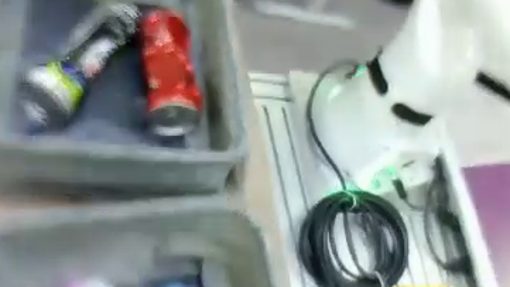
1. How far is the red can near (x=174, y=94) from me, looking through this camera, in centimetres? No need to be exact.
44 cm
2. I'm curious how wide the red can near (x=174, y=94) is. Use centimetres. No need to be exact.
4 cm
